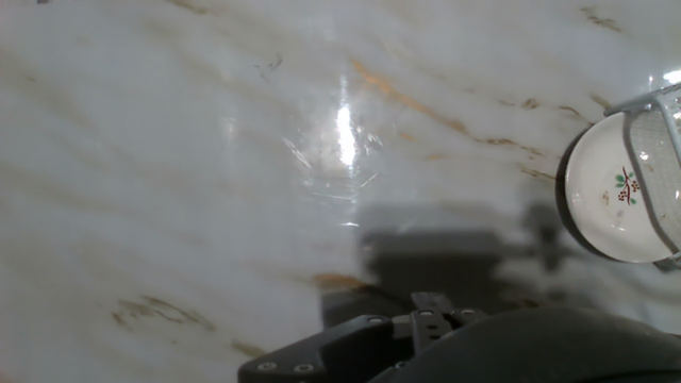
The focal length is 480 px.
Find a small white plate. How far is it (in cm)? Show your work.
Pixel: (607, 203)
Endpoints: (586, 132), (630, 262)
Span in pixels = sqrt((630 - 586)^2 + (262 - 132)^2) = 137 px
Physical span ≈ 9.4 cm
Depth = focal length * physical span / span in pixels = 480 * 9.4 / 137 = 32.9 cm
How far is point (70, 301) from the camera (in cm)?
34.7
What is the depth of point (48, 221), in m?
0.35
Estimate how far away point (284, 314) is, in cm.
34.7
